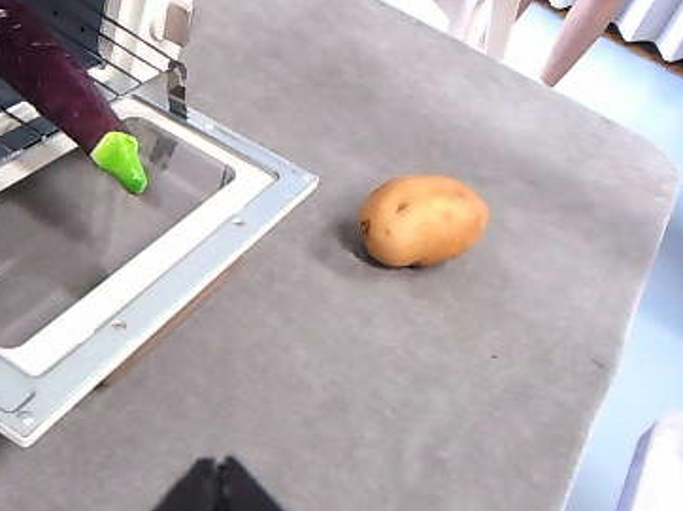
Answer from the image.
- Does the potato at (x=421, y=219) measure wider than 3 cm across?
- Yep.
- What distance is the potato at (x=421, y=219) from the camera at? In centimeters, please.
- 56.5 cm.
- real length of the potato at (x=421, y=219)? In centimeters, please.
- 8.9 cm.
